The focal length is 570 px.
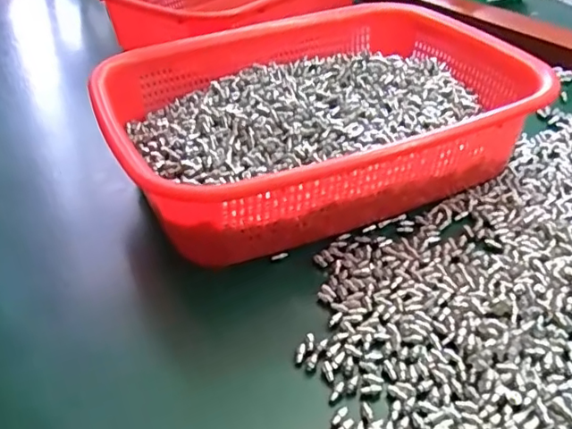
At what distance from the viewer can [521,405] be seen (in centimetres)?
26.4

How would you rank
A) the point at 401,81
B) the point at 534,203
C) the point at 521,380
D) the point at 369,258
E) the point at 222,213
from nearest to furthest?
the point at 521,380
the point at 222,213
the point at 369,258
the point at 534,203
the point at 401,81

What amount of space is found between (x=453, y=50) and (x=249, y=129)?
20.2 centimetres

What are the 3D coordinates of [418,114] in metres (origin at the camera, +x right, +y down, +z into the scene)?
(0.092, -0.069, 0.401)

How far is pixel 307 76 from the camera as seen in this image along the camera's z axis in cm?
45.4

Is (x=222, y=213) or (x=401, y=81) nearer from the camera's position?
(x=222, y=213)

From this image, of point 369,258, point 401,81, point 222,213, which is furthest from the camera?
point 401,81

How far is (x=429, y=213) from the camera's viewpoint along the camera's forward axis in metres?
0.378

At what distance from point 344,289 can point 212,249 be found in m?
0.079

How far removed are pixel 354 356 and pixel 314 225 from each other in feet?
0.276

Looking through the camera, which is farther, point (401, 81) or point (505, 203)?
point (401, 81)

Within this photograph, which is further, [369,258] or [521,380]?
[369,258]

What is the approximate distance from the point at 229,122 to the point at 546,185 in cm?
22.2

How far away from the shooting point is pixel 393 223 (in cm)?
37.3

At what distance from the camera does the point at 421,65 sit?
456 mm

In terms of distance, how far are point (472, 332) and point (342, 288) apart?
7.1cm

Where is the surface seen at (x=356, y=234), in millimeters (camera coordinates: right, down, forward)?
(44, 12, 362)

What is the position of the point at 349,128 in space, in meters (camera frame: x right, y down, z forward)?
(0.044, -0.060, 0.395)

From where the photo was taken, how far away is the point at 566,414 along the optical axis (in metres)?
0.263

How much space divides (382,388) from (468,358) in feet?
0.151

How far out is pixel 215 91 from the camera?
1.409 ft

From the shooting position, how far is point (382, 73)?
45.6 cm

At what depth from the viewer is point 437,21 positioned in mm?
473
